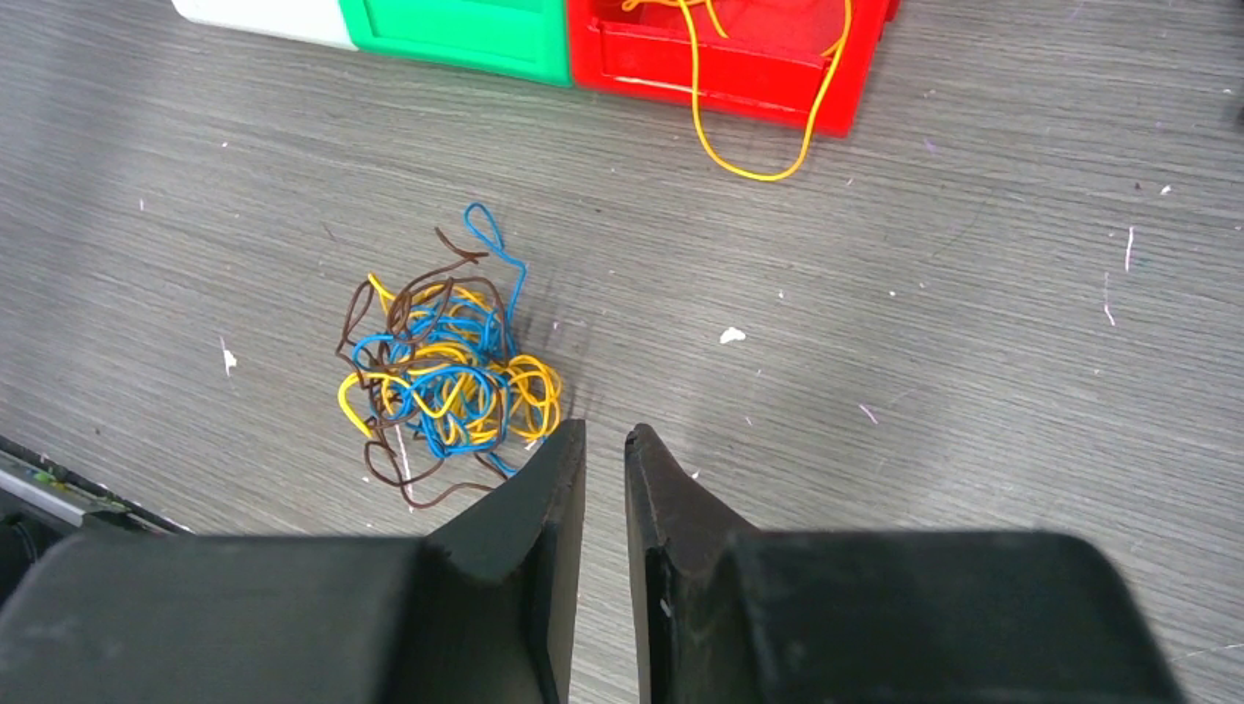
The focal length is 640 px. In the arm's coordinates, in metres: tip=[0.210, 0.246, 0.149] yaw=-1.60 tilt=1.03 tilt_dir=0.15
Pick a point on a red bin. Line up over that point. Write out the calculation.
Red bin: pixel (735, 66)
Spot straight below the gripper: (698, 439)
Offset right in the picture ≈ 0.026 m
Offset up in the picture ≈ 0.143 m
Picture right, in the arm's axes = (cos(yaw), sin(yaw)) = (cos(-1.60), sin(-1.60)) = (-0.029, -1.000)
Picture up, in the arm's axes = (-sin(yaw), cos(yaw)) = (1.000, -0.029)
Move = offset right · picture right + offset up · picture up = 0.026 · (-0.029, -1.000) + 0.143 · (1.000, -0.029) = (0.142, -0.030) m
New position = tip + move = (0.210, 0.246) + (0.142, -0.030) = (0.352, 0.216) m
Length of the move = √(0.142² + (-0.030)²) = 0.145 m
Lined up already (within 0.02 m)? 0.145 ≥ 0.02, so no
